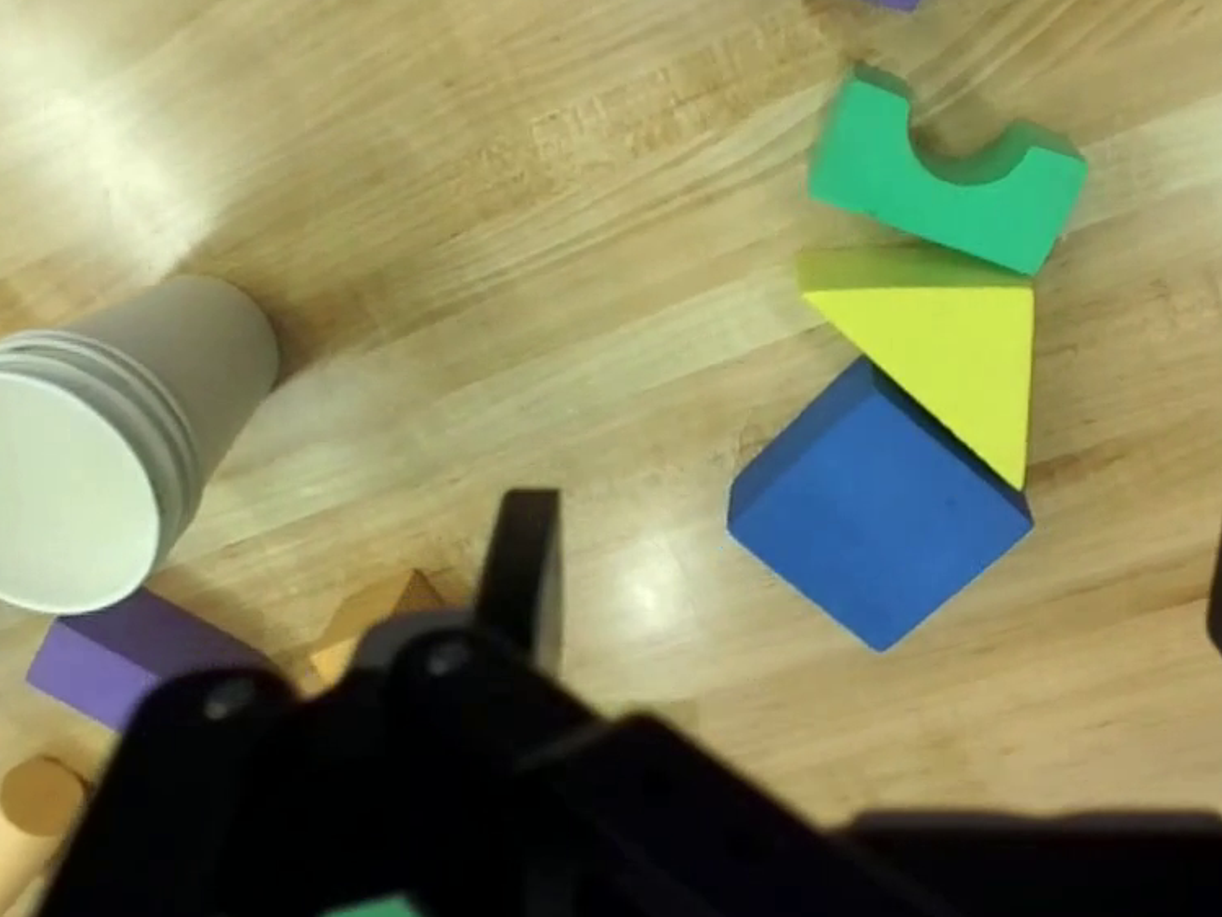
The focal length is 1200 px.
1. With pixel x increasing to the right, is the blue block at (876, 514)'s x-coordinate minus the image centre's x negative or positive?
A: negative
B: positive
B
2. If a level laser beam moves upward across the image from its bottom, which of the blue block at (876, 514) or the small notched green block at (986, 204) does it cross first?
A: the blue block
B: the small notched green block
A
